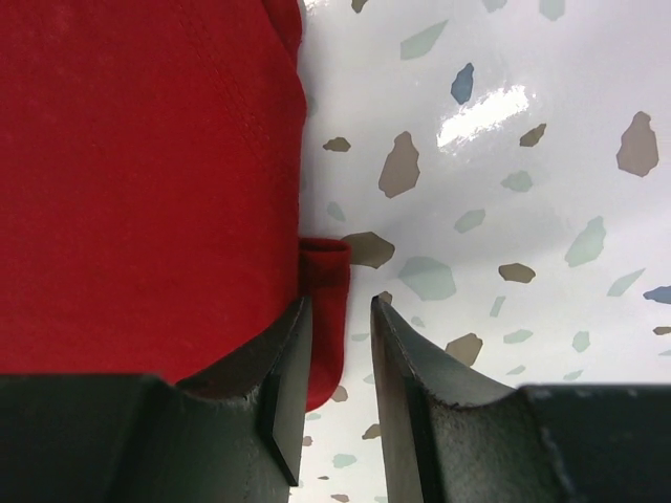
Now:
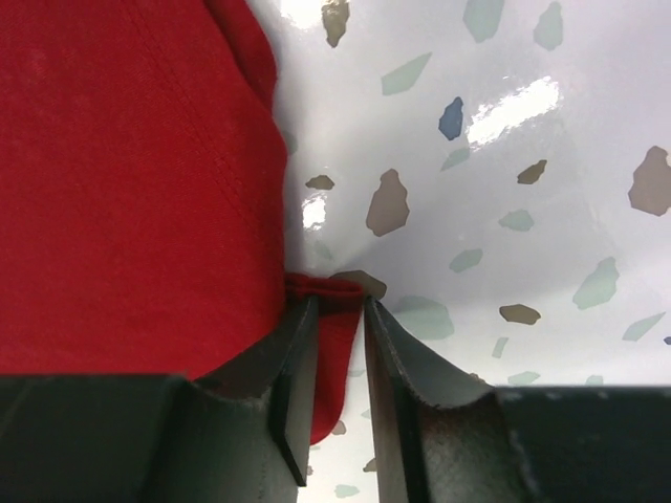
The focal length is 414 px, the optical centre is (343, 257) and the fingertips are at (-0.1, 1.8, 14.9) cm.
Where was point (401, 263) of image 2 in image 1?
[409, 224]
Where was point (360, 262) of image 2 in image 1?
[371, 224]
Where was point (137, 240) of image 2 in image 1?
[152, 203]
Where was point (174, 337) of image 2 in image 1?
[182, 305]
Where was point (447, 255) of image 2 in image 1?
[452, 215]
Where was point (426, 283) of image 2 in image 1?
[432, 244]
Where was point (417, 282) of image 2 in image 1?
[424, 243]
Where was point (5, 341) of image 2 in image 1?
[2, 313]
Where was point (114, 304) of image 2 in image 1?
[122, 271]
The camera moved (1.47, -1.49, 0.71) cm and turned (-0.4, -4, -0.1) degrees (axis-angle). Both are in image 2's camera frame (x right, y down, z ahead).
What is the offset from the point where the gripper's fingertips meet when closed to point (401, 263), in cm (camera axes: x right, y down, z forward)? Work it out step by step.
In image 1: (409, 224)
Lens distortion: small
Corrected for the turn = (409, 224) rotated by (0.4, 4, 0.1) degrees = (439, 221)
Shift in y = 221 − 263 = -42 px
Pixels from centre = 221 − 257 = -36 px
Depth = (focal length × move down − pixels from centre × move ahead) / shift = (414 × (-1.49) − (-36) × 0.71) / (-42) = (-616.86 − (-25.56)) / (-42) = -591.3 / (-42) = 14.1 cm
Right of the camera = (x − centre x) × depth / focal length = (401 − 343) × 14.1 / 414 = 2.0 cm
Down from the camera = (y − centre y) × depth / focal length = (263 − 257) × 14.1 / 414 = 0.2 cm
Offset = (right, down, depth) − fingertips = (2.0, 0.2, 14.1) − (-0.1, 1.8, 14.9) = (2.1, -1.6, -0.8) cm
Is that point where the fingertips would close? maybe
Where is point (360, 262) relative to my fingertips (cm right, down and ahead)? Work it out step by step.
In image 1: (371, 224)
Lens distortion: small
Corrected for the turn = (371, 224) rotated by (0.4, 4, 0.1) degrees = (400, 221)
Shift in y = 221 − 262 = -41 px
Pixels from centre = 221 − 257 = -36 px
Depth = (focal length × move down − pixels from centre × move ahead) / shift = (414 × (-1.49) − (-36) × 0.71) / (-41) = (-616.86 − (-25.56)) / (-41) = -591.3 / (-41) = 14.4 cm
Right of the camera = (x − centre x) × depth / focal length = (360 − 343) × 14.4 / 414 = 0.6 cm
Down from the camera = (y − centre y) × depth / focal length = (262 − 257) × 14.4 / 414 = 0.2 cm
Offset = (right, down, depth) − fingertips = (0.6, 0.2, 14.4) − (-0.1, 1.8, 14.9) = (0.7, -1.6, -0.5) cm
Is that point where the fingertips would close? maybe
